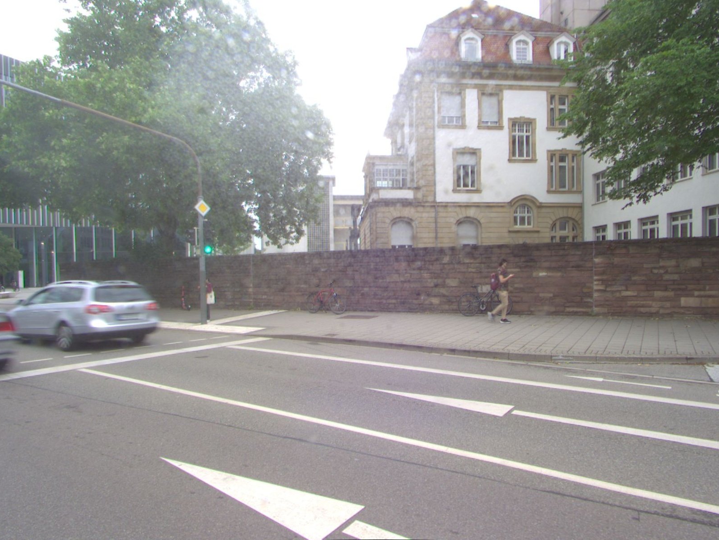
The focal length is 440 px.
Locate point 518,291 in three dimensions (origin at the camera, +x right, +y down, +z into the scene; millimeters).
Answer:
(5192, 662, 14143)

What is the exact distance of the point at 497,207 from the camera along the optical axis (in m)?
30.8

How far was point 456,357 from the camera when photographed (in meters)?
8.77

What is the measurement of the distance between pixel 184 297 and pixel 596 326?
55.2 ft

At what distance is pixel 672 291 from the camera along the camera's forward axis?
40.8ft

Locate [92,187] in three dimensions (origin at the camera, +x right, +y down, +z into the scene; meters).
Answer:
(-10.42, -3.09, 17.84)

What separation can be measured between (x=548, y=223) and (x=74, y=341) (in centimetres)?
2928

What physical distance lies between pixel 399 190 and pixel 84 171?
61.7 feet

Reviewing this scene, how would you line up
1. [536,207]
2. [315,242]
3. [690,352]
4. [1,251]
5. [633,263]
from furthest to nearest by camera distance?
[315,242] > [1,251] > [536,207] > [633,263] > [690,352]

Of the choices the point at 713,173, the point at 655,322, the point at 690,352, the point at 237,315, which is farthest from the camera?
the point at 713,173

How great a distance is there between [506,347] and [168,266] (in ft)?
57.0

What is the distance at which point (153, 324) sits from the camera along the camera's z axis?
32.7 ft

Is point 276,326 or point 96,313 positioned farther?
point 276,326

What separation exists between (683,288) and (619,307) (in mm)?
1733

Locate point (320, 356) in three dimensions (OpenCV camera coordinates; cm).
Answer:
(-78, 166, 879)

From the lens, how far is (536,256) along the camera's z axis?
13.9 m

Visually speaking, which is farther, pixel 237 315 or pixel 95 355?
pixel 237 315

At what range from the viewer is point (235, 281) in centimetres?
1945

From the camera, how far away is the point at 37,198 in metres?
19.7

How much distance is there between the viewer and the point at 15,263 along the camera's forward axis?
43.1 metres

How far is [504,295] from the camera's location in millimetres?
12367

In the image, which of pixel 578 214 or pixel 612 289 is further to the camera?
pixel 578 214

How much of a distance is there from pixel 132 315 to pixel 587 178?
3043 cm
